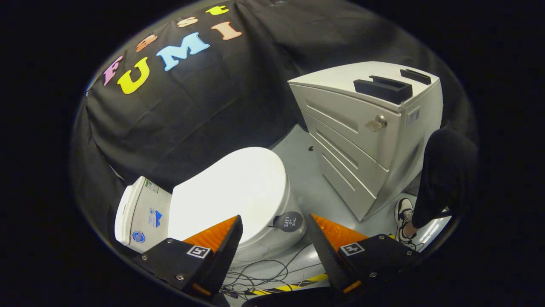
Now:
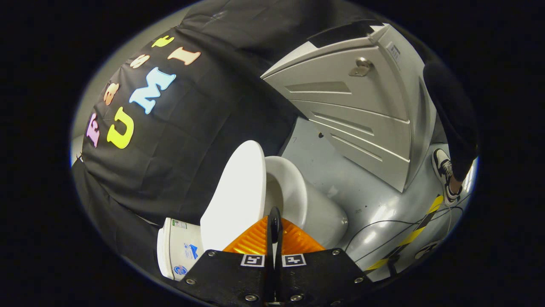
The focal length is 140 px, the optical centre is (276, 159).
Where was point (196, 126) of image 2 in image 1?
[203, 99]
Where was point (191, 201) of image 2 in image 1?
[167, 165]
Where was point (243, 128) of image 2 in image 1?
[244, 115]
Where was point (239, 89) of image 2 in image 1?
[259, 79]
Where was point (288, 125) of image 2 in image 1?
[285, 126]
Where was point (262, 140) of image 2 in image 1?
[255, 132]
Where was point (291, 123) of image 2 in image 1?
[288, 126]
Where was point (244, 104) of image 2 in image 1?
[256, 94]
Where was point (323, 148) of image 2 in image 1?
[308, 160]
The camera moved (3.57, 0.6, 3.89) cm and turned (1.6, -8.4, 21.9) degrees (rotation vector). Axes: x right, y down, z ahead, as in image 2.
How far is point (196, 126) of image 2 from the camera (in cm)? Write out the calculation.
Match in image 1: (203, 99)
Lens distortion: too large to triangulate
Depth by eye ~ 84.6 cm
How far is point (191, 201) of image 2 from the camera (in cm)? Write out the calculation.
Match in image 1: (167, 165)
Lens distortion: too large to triangulate
Depth by eye ~ 93.8 cm
